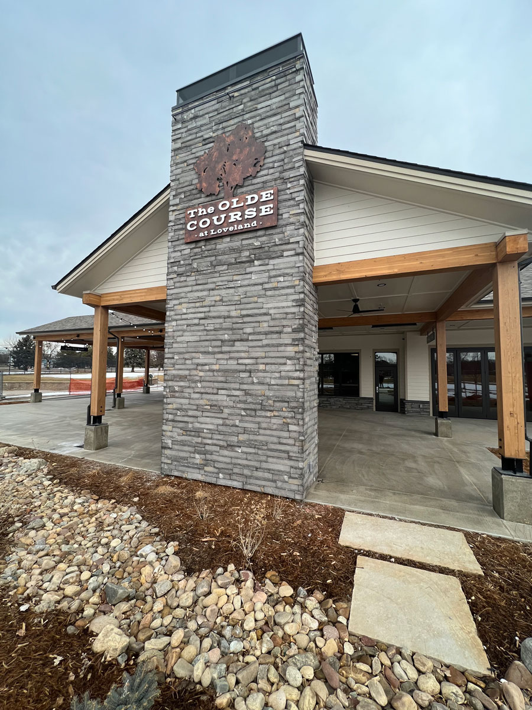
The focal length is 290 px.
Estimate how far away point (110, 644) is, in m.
1.888
